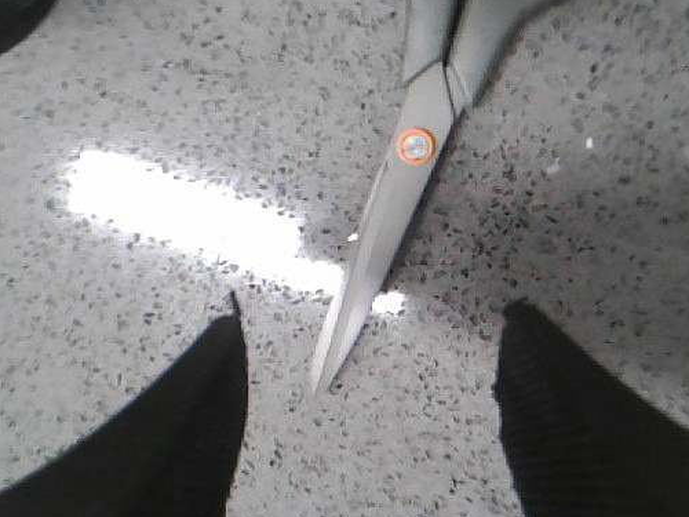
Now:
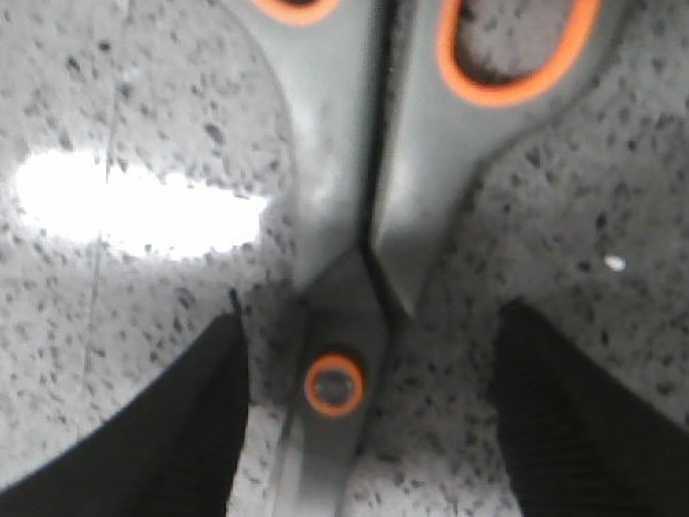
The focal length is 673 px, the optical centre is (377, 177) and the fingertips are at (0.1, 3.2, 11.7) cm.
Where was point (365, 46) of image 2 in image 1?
out of view
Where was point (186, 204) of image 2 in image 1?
[334, 35]
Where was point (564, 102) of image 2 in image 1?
out of view
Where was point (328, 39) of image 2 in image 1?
out of view
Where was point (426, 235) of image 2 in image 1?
[485, 55]
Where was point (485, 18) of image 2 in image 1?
out of view
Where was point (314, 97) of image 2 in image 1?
out of view
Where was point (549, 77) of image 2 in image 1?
out of view
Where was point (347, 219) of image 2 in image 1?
[437, 41]
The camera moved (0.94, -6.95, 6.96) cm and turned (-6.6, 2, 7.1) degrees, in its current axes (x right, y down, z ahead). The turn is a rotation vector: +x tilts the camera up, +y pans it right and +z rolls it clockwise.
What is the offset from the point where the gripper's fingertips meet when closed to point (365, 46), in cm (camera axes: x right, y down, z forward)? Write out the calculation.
In image 1: out of view, so can't triangulate
Estimated depth ≈ 11.3 cm
Right of the camera = (x - centre x) * depth / focal length = (365 - 377) * 11.3 / 673 = -0.2 cm
Down from the camera = (y - centre y) * depth / focal length = (46 - 177) * 11.3 / 673 = -2.2 cm
From the fingertips = (right, down, depth) - fingertips = (-0.2, -2.2, 11.3) - (0.1, 3.2, 11.7) = (-0.3, -5.4, -0.4) cm
Between the fingers? no
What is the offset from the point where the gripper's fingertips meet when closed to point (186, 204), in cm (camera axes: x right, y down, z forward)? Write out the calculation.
In image 1: (334, 35)
Lens distortion: small
Corrected for the turn = (334, 35) rotated by (6.6, -2, -7.1) degrees = (286, -41)
Shift in y = -41 - 204 = -245 px
Pixels from centre = -41 - 177 = -218 px
Depth = (focal length * move down - pixels from centre * move ahead) / shift = (673 * (-6.95) - (-218) * 6.96) / (-245) = (-4677.35 - (-1517.28)) / (-245) = -3160.07 / (-245) = 12.9 cm
Right of the camera = (x - centre x) * depth / focal length = (186 - 377) * 12.9 / 673 = -3.7 cm
Down from the camera = (y - centre y) * depth / focal length = (204 - 177) * 12.9 / 673 = 0.5 cm
From the fingertips = (right, down, depth) - fingertips = (-3.7, 0.5, 12.9) - (0.1, 3.2, 11.7) = (-3.8, -2.7, 1.2) cm
Between the fingers? no
